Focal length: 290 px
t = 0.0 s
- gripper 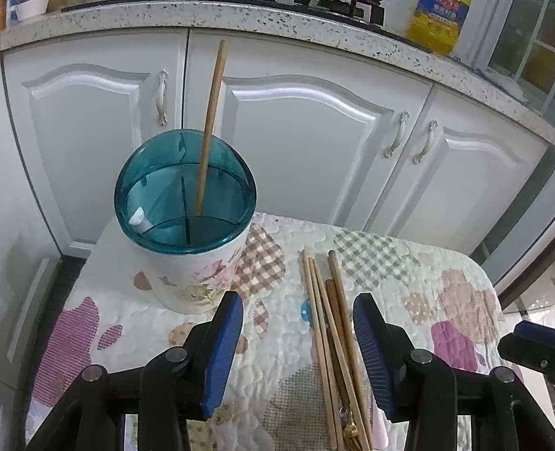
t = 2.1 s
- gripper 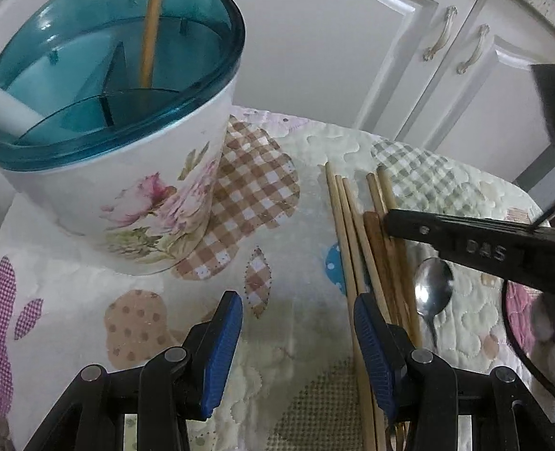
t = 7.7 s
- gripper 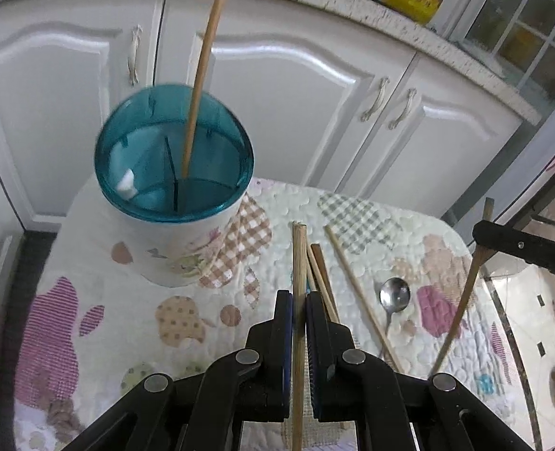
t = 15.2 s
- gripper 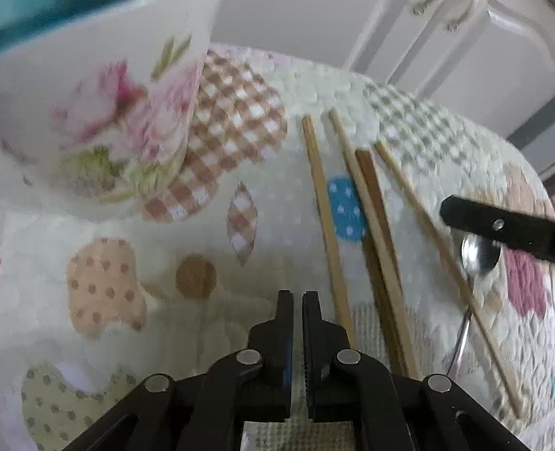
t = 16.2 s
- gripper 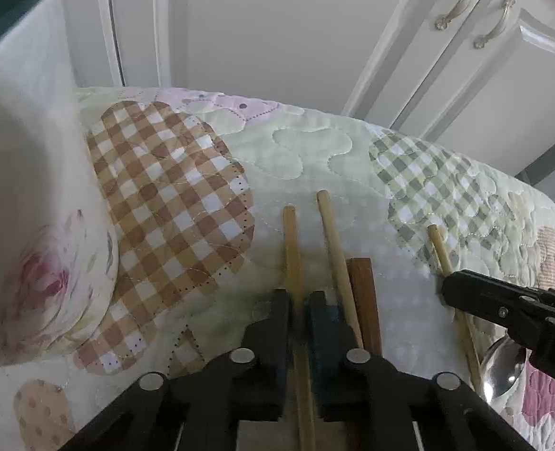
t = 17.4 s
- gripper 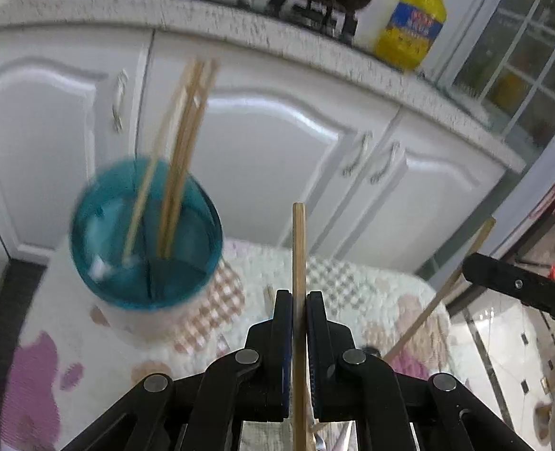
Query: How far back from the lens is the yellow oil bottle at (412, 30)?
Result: The distance from the camera to the yellow oil bottle at (412, 30) is 69.5 centimetres.
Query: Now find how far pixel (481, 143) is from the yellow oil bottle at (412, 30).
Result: Measured point to point, the yellow oil bottle at (412, 30) and pixel (481, 143) are 46.3 centimetres apart.
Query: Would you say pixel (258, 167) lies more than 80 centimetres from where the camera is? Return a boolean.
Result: False
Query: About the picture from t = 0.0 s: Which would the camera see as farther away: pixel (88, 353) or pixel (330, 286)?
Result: Of pixel (88, 353) and pixel (330, 286), the one with the larger depth is pixel (330, 286).
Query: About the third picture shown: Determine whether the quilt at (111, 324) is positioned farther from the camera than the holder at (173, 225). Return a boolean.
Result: True
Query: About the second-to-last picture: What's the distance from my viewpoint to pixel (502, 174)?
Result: From the lens, pixel (502, 174) is about 19.8 centimetres away.
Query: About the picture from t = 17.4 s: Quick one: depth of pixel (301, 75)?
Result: From the lens, pixel (301, 75) is about 42.2 centimetres away.
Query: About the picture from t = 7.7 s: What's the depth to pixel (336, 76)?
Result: The distance from the camera to pixel (336, 76) comes out to 47.2 centimetres.
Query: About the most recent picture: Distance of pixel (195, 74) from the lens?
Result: Measured from the camera, pixel (195, 74) is 20.4 centimetres away.
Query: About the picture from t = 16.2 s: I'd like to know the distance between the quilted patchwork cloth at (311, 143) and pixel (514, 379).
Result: Straight-line distance, the quilted patchwork cloth at (311, 143) to pixel (514, 379): 18.4 centimetres.
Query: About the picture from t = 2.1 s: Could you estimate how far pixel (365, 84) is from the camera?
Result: Pixel (365, 84) sits 43.2 centimetres from the camera.
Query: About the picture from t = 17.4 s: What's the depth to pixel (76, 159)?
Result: Measured from the camera, pixel (76, 159) is 45.9 centimetres away.
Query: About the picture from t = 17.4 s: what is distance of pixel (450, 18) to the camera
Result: The estimated depth of pixel (450, 18) from the camera is 76.6 centimetres.
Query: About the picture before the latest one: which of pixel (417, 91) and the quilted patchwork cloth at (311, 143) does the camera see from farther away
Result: Between pixel (417, 91) and the quilted patchwork cloth at (311, 143), the more distant from the lens is pixel (417, 91).
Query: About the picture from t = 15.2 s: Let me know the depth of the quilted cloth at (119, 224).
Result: The distance between the lens and the quilted cloth at (119, 224) is 13.6 centimetres.
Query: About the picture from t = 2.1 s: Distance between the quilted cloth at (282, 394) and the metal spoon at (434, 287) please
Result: The segment joining the quilted cloth at (282, 394) and the metal spoon at (434, 287) has a length of 11.6 centimetres.
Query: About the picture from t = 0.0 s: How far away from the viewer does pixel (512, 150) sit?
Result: Pixel (512, 150) appears at a camera distance of 53.4 centimetres.
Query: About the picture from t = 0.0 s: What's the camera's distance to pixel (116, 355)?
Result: The estimated depth of pixel (116, 355) from the camera is 23.2 centimetres.
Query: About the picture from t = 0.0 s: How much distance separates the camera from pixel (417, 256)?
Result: By my estimate, pixel (417, 256) is 39.9 centimetres from the camera.
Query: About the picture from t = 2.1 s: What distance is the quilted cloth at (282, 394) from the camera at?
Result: In camera coordinates, the quilted cloth at (282, 394) has a depth of 14.2 centimetres.
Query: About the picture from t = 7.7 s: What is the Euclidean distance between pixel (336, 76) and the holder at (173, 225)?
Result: The segment joining pixel (336, 76) and the holder at (173, 225) has a length of 43.4 centimetres.
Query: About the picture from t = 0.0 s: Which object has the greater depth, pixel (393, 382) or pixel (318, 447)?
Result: Looking at pixel (393, 382) and pixel (318, 447), the one further back is pixel (318, 447).
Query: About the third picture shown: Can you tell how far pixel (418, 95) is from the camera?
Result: The camera is separated from pixel (418, 95) by 50.9 centimetres.
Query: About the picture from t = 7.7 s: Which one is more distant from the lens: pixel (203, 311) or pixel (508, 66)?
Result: Of pixel (203, 311) and pixel (508, 66), the more remote from the camera is pixel (508, 66).
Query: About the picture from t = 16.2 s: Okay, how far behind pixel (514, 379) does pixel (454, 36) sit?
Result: Depth-wise, pixel (454, 36) exceeds pixel (514, 379) by 17.4 centimetres.
